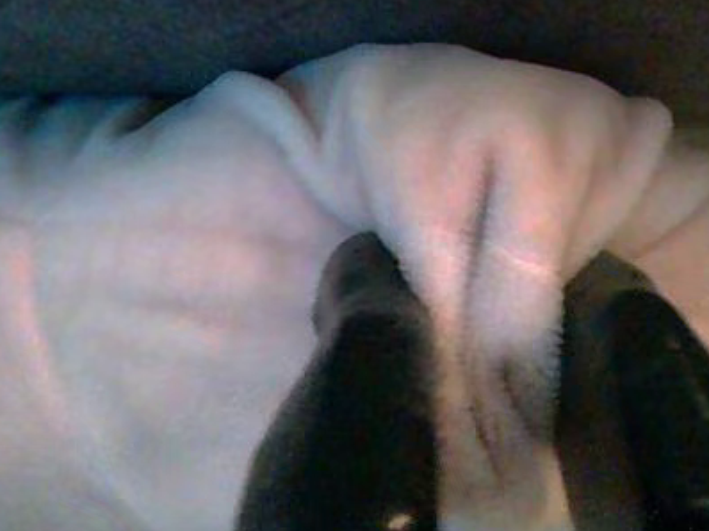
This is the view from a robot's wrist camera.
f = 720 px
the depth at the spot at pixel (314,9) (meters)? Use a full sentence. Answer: The spot at pixel (314,9) appears at a camera distance of 0.099 m.
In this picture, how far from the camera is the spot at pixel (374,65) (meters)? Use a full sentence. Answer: Measured from the camera, the spot at pixel (374,65) is 0.103 m away.
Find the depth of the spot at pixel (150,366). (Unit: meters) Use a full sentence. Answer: From the viewpoint of this photo, the spot at pixel (150,366) is 0.117 m away.
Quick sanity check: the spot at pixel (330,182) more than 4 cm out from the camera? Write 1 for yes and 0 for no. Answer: 1
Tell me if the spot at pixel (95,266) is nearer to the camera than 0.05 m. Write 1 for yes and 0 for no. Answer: 0
